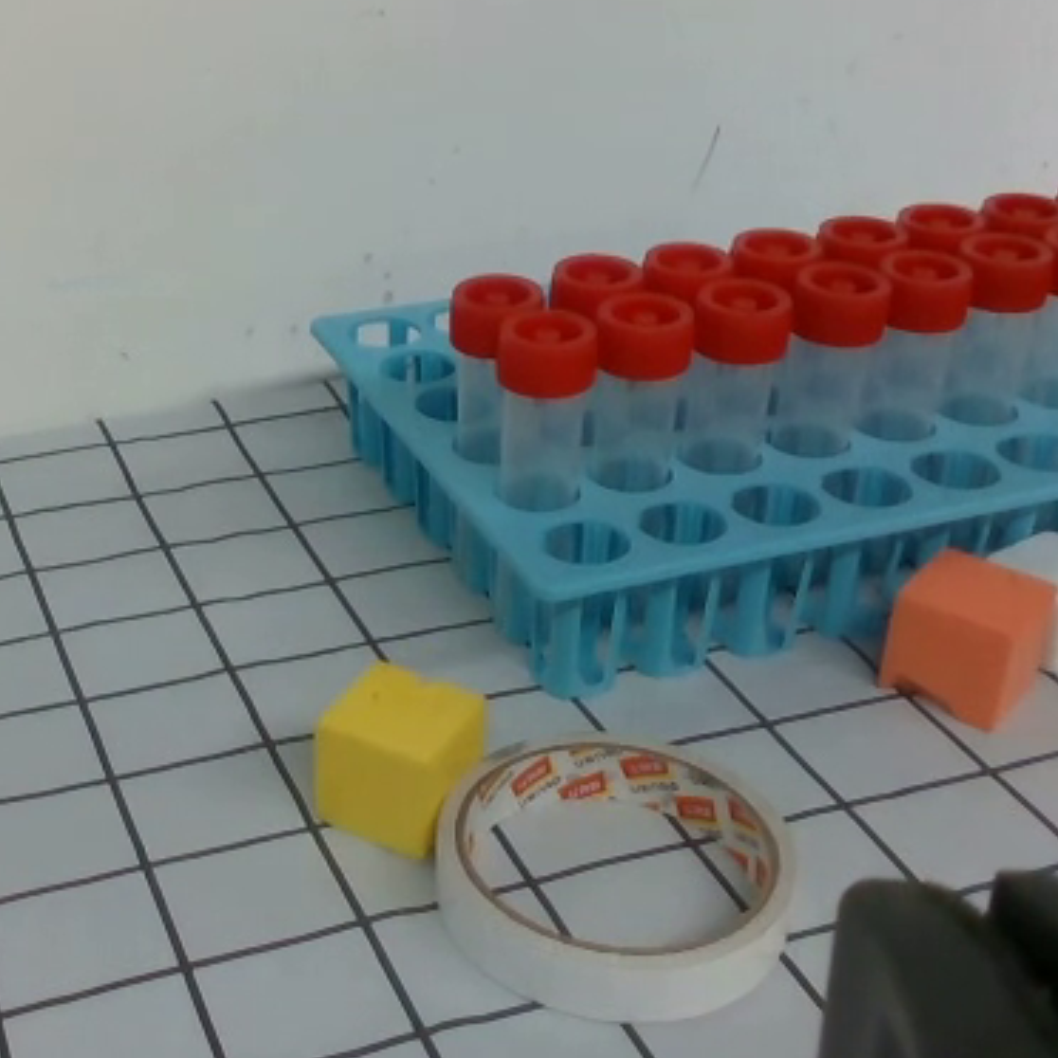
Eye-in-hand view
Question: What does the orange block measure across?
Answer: Close to 1.8 in.

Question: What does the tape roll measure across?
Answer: Close to 3.4 in.

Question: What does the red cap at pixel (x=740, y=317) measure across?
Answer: Close to 1.1 in.

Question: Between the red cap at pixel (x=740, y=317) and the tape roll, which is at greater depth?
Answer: It would be the red cap.

